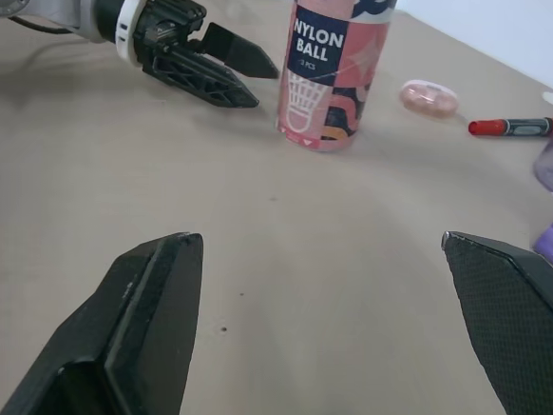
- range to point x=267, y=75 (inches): 13.1
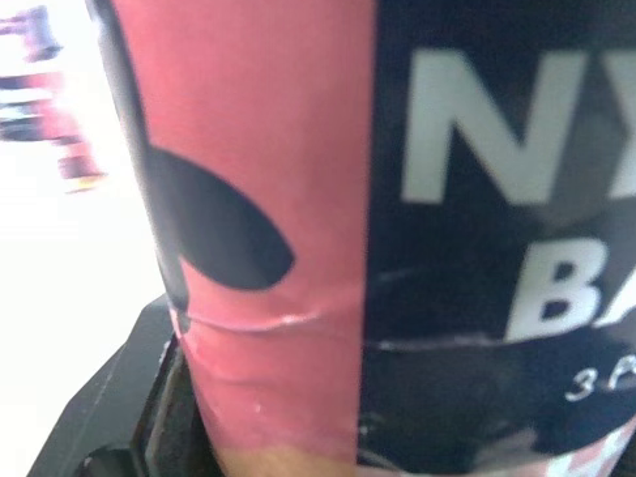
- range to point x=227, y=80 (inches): 1.8
